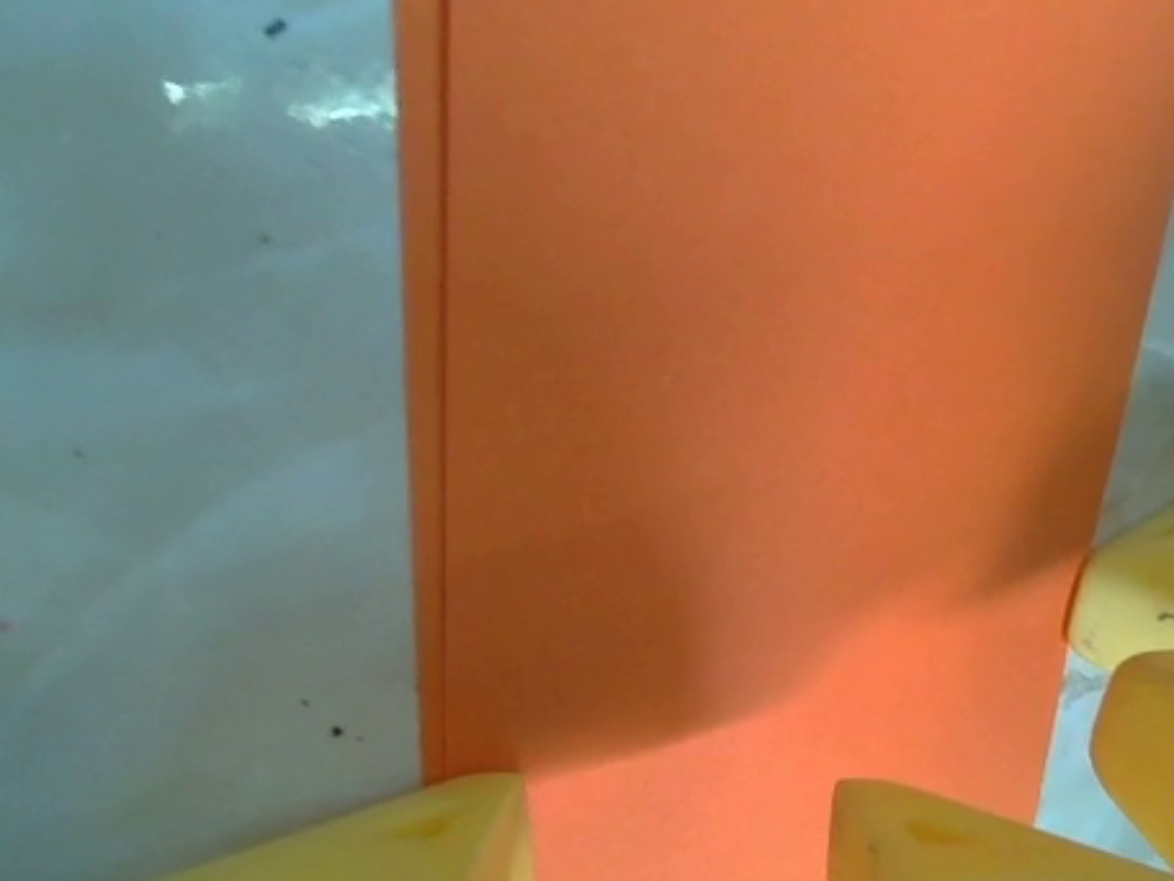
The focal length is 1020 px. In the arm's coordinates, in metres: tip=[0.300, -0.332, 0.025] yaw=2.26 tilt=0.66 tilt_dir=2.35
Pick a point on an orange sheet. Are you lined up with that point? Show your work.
Orange sheet: pixel (796, 124)
Going straight down, the gripper lands at: (624, 769)
Error right in the picture ~ 0.019 m
Error up in the picture ~ 0.061 m
Picture right, in the arm's axes = (cos(yaw), sin(yaw)) = (cos(2.26), sin(2.26)) = (-0.636, 0.772)
Picture up, in the arm's axes = (-sin(yaw), cos(yaw)) = (-0.772, -0.636)
Move = error right * picture right + error up * picture up = 0.019 * (-0.636, 0.772) + 0.061 * (-0.772, -0.636) = (-0.059, -0.024) m
Goal = tip + move = (0.300, -0.332) + (-0.059, -0.024) = (0.241, -0.356) m
Length of the move = sqrt((-0.059)**2 + (-0.024)**2) = 0.064 m
Lined up (within 0.02 m)? 0.064 >= 0.02, so no
